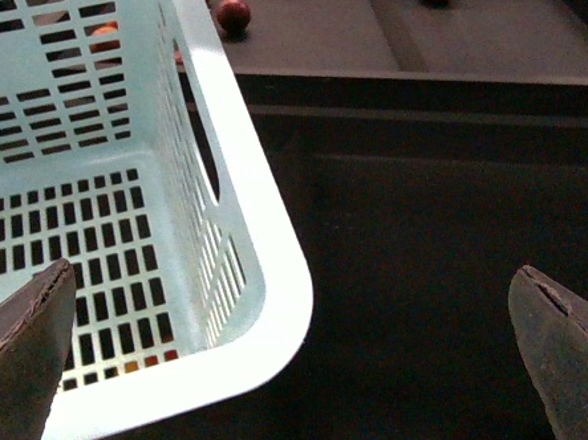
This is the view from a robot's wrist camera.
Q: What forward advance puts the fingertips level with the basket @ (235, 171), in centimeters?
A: about 12.2 centimeters
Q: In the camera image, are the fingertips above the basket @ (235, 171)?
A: no
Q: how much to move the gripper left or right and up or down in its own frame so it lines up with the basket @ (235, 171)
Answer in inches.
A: left 0.6 inches, down 1.9 inches
